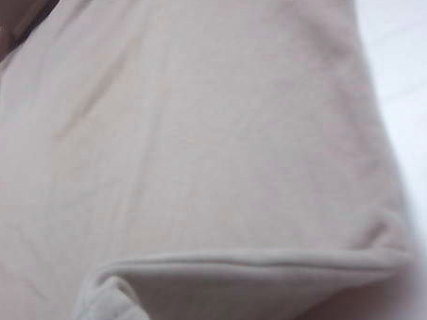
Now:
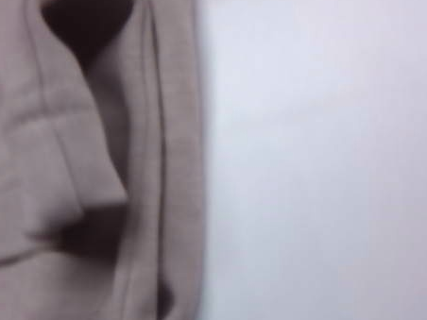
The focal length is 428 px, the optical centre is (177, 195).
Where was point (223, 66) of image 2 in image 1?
[384, 79]
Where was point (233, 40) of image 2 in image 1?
[388, 67]
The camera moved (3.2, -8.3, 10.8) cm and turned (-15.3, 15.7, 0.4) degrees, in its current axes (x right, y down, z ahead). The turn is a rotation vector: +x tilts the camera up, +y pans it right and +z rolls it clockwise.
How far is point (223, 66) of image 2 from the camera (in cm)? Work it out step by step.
Match in image 1: (384, 79)
Lens distortion: small
With the camera's turn undone = (384, 79) rotated by (15.3, -15.7, -0.4) degrees = (266, -40)
Parallax in y = -40 - 66 = -106 px
Pixels from centre = -40 - 195 = -235 px
Depth = (focal length * move down - pixels from centre * move ahead) / parallax = (428 * (-8.3) - (-235) * 10.8) / (-106) = (-3552.4 - (-2538)) / (-106) = -1014.4 / (-106) = 9.6 cm
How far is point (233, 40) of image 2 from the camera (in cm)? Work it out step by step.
Match in image 1: (388, 67)
Lens distortion: small
With the camera's turn undone = (388, 67) rotated by (15.3, -15.7, -0.4) degrees = (271, -53)
Parallax in y = -53 - 40 = -93 px
Pixels from centre = -53 - 195 = -248 px
Depth = (focal length * move down - pixels from centre * move ahead) / parallax = (428 * (-8.3) - (-248) * 10.8) / (-93) = (-3552.4 - (-2678.4)) / (-93) = -874 / (-93) = 9.4 cm
